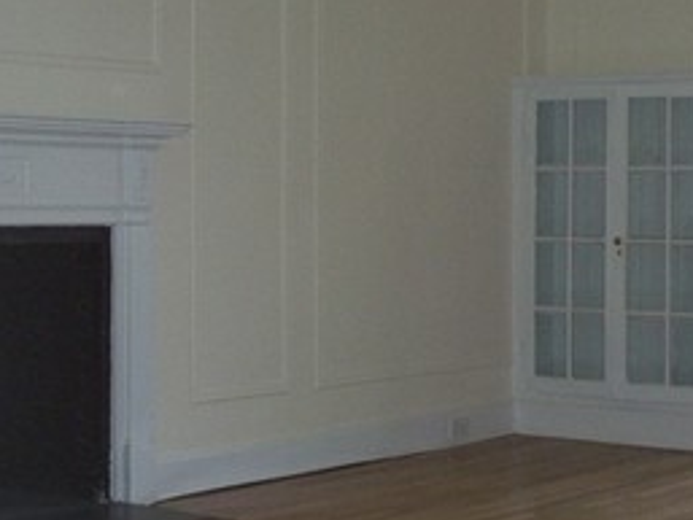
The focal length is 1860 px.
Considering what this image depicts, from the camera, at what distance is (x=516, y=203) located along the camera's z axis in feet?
28.2

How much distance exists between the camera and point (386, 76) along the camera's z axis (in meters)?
7.83

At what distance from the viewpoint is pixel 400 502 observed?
267 inches

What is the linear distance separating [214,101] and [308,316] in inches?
39.4

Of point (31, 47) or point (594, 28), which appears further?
point (594, 28)

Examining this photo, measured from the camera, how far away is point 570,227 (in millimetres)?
8461

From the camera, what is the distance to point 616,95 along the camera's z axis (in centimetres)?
827

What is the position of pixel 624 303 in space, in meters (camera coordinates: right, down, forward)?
(1.24, 0.20, 8.28)

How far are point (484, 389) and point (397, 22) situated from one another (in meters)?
1.75

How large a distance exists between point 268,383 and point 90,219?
1.18m

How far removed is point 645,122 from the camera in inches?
324

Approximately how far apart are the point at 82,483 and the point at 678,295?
113 inches

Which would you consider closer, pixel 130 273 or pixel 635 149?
pixel 130 273

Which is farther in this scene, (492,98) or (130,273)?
(492,98)

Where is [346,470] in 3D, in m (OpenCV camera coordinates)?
(0.00, 0.84, 7.57)

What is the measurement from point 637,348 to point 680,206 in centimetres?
67

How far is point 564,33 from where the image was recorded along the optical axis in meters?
8.73

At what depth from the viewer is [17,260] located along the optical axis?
6.64m

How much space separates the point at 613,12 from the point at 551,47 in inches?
14.3

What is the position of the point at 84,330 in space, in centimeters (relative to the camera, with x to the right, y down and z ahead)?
(-90, 24, 663)

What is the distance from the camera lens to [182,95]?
22.6 feet
